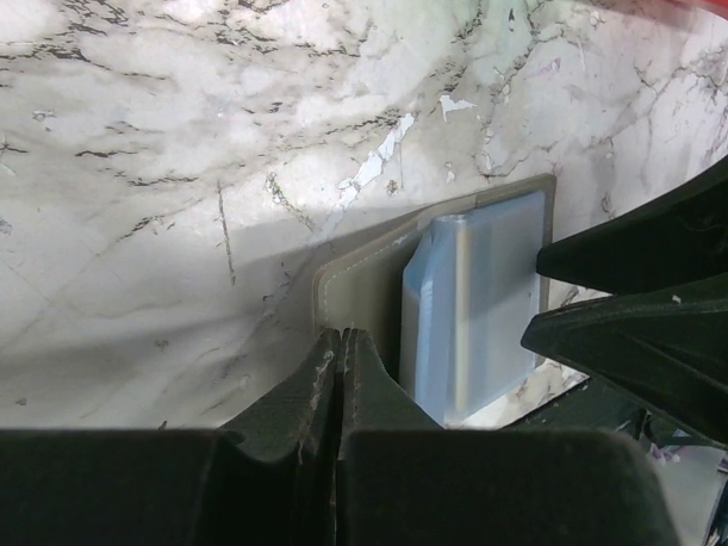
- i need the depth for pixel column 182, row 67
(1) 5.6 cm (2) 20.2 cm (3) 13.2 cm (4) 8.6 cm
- (3)
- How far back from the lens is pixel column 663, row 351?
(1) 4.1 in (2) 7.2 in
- (2)
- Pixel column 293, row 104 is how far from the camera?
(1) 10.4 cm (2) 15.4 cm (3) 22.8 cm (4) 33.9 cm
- (2)
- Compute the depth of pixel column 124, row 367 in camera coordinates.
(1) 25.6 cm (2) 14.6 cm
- (2)
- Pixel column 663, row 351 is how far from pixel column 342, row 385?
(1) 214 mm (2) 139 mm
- (2)
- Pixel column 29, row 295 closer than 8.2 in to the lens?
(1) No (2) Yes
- (2)
